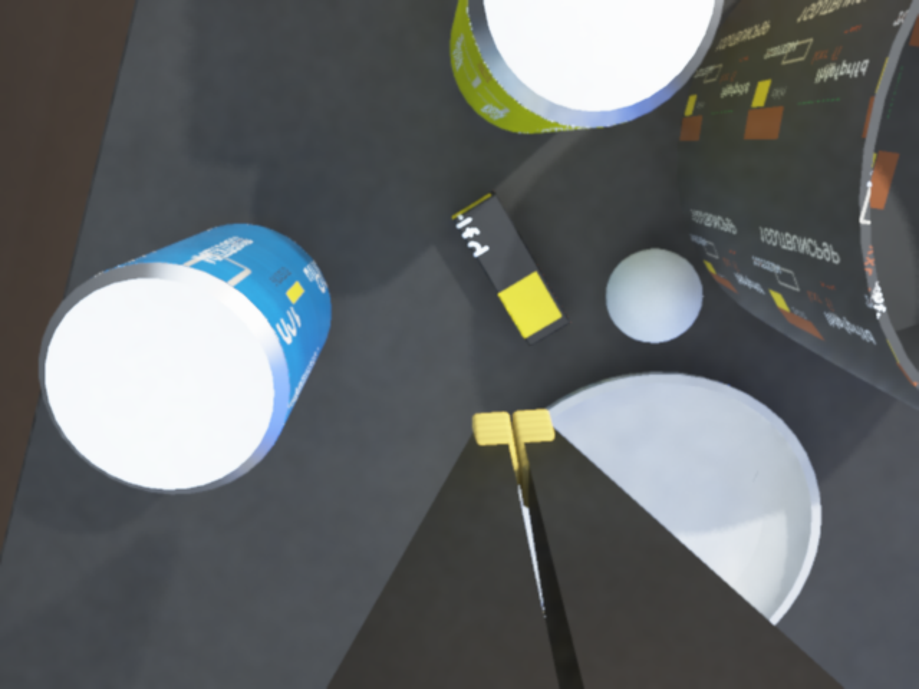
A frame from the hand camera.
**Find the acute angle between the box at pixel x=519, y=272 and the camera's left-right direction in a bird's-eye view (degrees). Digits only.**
59

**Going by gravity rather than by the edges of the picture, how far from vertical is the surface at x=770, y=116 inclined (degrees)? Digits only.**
1

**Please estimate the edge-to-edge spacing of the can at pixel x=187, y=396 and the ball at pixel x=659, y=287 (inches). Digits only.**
4.7

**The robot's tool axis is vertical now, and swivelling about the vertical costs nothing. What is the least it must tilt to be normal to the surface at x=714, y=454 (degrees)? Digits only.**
0

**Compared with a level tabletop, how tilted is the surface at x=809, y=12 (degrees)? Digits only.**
89

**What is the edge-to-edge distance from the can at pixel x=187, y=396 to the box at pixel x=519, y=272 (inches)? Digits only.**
2.4

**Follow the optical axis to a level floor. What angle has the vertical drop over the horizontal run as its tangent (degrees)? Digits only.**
74

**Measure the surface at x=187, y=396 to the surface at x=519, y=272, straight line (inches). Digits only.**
5.8

